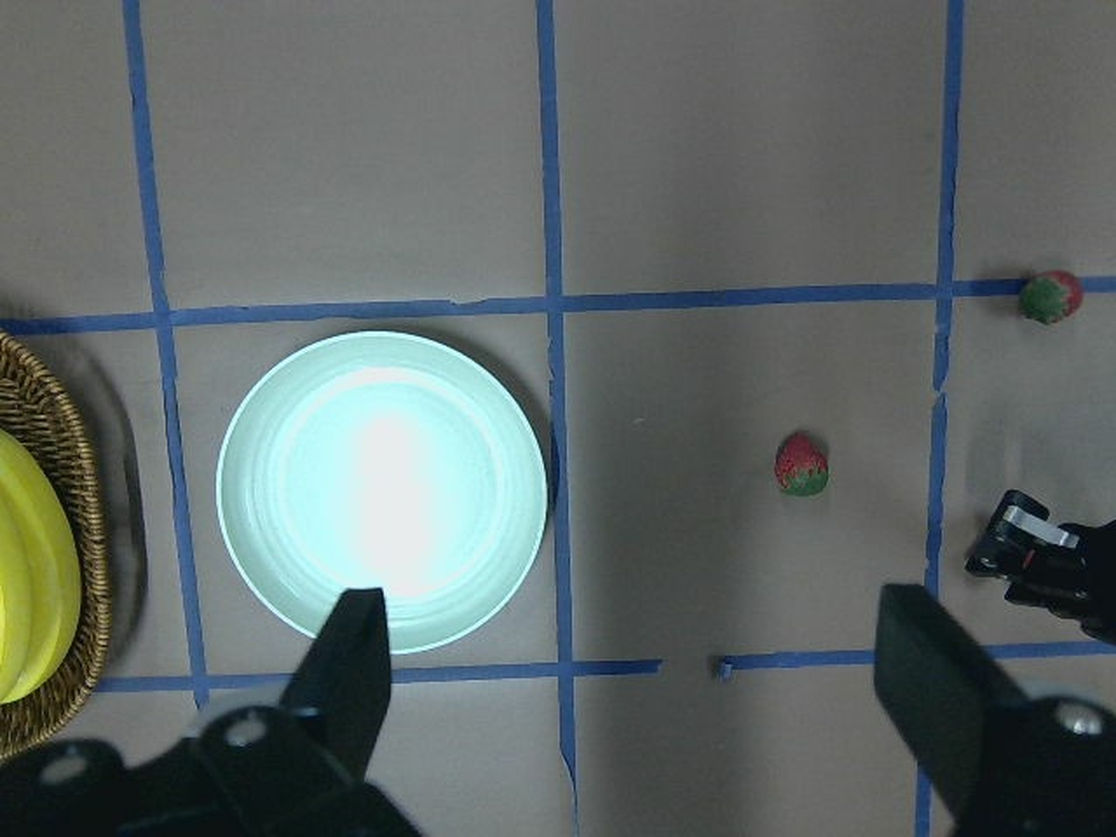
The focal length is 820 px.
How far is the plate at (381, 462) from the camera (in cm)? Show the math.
Physical span ≈ 19.6 cm
Edge pixels: (219, 455), (542, 523)
Span in the image = √((542 - 219)² + (523 - 455)²) = 330 px
Depth = focal length · physical span / span in the image = 820 · 19.6 / 330 = 48.7 cm
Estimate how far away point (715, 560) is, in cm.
52.0
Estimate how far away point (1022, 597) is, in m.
0.451
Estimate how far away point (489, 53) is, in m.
0.470
